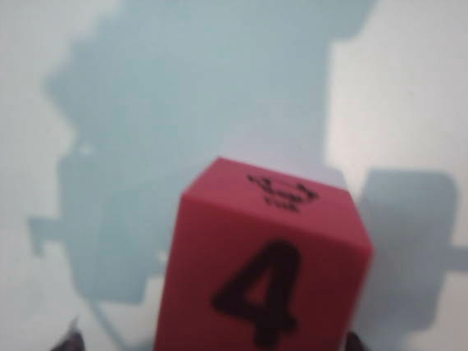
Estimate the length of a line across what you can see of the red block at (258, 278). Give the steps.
Real size ≈ 5.1 cm
Edge pixels: (170, 256), (354, 303)
Size in pixels = sqrt((354 - 170)^2 + (303 - 256)^2) = 190 px
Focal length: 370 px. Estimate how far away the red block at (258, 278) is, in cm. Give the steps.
Depth = focal length * real size / size in pixels = 370 * 5.1 / 190 = 9.9 cm
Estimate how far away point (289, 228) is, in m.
0.096
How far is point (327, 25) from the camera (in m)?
0.128
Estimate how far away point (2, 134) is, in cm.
15.4
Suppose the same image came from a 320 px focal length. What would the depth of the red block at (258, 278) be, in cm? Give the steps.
Depth = focal length * real size / size in pixels = 320 * 5.1 / 190 = 8.6 cm
